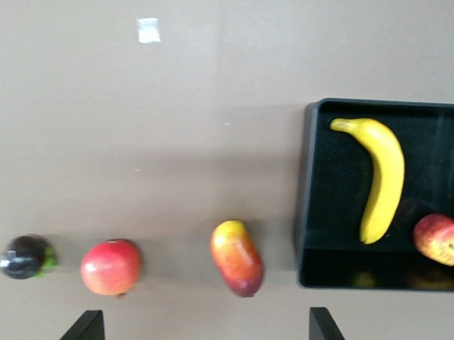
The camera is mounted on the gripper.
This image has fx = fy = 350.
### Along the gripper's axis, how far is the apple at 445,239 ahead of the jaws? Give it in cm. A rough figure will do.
31 cm

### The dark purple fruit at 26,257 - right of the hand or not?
No

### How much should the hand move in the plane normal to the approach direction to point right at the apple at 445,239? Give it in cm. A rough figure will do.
30 cm right; 4 cm down

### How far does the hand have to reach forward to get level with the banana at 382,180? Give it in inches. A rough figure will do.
13 in

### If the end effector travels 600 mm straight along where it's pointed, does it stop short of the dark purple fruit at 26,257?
No

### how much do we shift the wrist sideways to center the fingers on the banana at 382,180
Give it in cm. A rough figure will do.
22 cm right

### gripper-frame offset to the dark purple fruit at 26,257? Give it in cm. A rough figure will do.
28 cm left; 7 cm down; 32 cm forward

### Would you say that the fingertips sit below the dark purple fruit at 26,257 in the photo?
Yes

